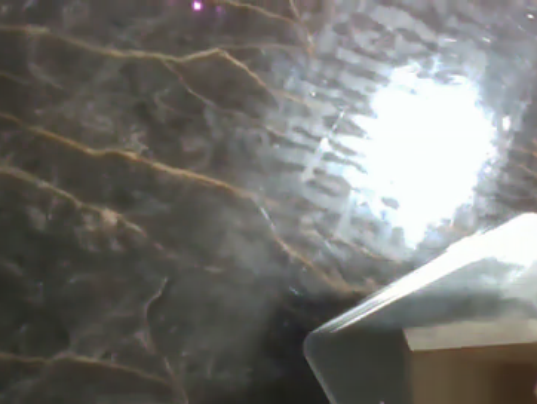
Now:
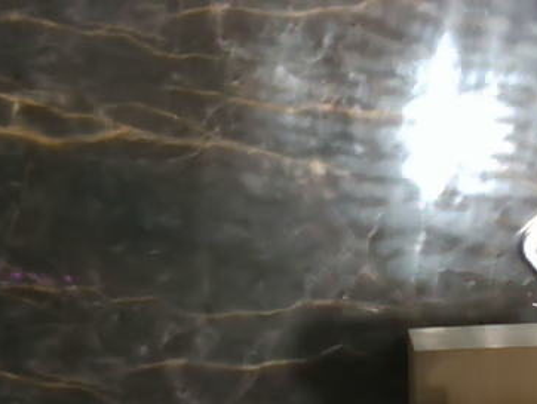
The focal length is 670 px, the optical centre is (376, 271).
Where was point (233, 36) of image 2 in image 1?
[46, 63]
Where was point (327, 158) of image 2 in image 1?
[120, 208]
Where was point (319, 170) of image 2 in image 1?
[110, 219]
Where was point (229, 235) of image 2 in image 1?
[0, 269]
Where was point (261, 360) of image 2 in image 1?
out of view
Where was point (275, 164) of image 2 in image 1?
[64, 203]
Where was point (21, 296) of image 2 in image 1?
out of view
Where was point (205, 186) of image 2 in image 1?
out of view
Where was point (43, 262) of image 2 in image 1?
out of view
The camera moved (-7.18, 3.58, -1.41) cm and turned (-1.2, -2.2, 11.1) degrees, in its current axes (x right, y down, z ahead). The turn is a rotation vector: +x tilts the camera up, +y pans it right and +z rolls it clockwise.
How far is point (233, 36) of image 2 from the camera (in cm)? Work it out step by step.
Match in image 1: (46, 63)
Lens distortion: small
Corrected for the turn = (46, 63) rotated by (1.2, 2.2, -11.1) degrees = (41, 116)
Shift in x = 41 - 233 = -192 px
Pixels from centre = 41 - 376 = -335 px
Depth = (focal length * move right - pixels from centre * move ahead) / shift = (670 * (-7.18) - (-335) * (-1.41)) / (-192) = (-4810.6 - 472.35) / (-192) = -5282.95 / (-192) = 27.5 cm
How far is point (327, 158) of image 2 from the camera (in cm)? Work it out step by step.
Match in image 1: (120, 208)
Lens distortion: small
Corrected for the turn = (120, 208) rotated by (1.2, 2.2, -11.1) degrees = (140, 242)
Shift in x = 140 - 327 = -187 px
Pixels from centre = 140 - 376 = -236 px
Depth = (focal length * move right - pixels from centre * move ahead) / shift = (670 * (-7.18) - (-236) * (-1.41)) / (-187) = (-4810.6 - 332.76) / (-187) = -5143.36 / (-187) = 27.5 cm
